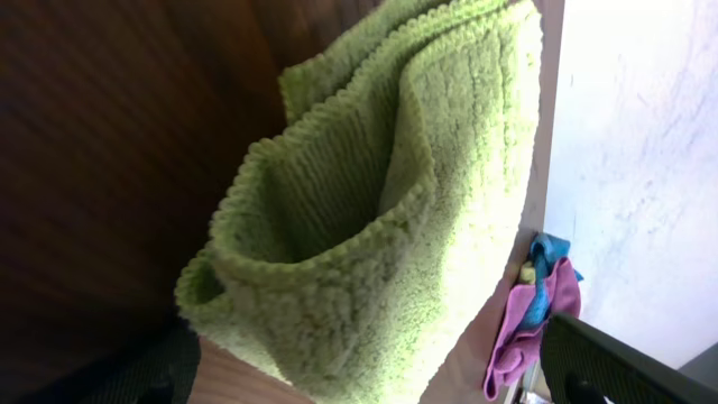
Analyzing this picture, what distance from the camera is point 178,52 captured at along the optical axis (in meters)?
0.078

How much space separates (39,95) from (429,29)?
0.259 feet

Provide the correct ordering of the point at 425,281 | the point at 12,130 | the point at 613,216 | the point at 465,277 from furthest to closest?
the point at 613,216 > the point at 465,277 > the point at 425,281 > the point at 12,130

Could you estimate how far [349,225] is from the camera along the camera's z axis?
0.301ft

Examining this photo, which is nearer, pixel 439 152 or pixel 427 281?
pixel 439 152

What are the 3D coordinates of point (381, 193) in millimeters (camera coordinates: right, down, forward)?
(5, -2, 88)

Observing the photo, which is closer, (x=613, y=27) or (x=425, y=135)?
(x=425, y=135)

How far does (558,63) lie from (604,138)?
15.8 centimetres

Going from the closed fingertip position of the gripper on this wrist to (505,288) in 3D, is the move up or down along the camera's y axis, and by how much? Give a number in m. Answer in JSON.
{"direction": "down", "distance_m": 0.090}

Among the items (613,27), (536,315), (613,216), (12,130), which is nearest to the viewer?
(12,130)

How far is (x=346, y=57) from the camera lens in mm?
80

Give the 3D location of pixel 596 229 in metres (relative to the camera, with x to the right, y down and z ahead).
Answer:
(0.436, 0.049, 0.672)

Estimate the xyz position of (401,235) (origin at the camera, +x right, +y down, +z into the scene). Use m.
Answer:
(0.007, 0.006, 0.069)

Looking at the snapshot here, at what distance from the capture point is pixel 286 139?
0.249 ft

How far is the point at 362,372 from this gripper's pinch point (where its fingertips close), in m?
0.014

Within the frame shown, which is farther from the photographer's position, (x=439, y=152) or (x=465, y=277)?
(x=465, y=277)

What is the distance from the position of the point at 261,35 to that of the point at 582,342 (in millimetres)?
105

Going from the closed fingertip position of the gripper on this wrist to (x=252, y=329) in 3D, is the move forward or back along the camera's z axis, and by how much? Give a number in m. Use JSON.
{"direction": "back", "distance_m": 0.020}

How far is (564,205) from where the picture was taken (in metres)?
0.656

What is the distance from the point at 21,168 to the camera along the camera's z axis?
0.063m

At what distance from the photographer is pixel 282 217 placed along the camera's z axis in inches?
3.22

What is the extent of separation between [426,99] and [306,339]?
0.203 ft

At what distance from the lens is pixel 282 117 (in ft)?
0.349

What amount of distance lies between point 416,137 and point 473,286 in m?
0.101

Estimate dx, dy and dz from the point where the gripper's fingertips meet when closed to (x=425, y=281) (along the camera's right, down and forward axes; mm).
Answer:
(23, -7, 31)

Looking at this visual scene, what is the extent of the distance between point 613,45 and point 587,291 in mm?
682

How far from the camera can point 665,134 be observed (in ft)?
1.487
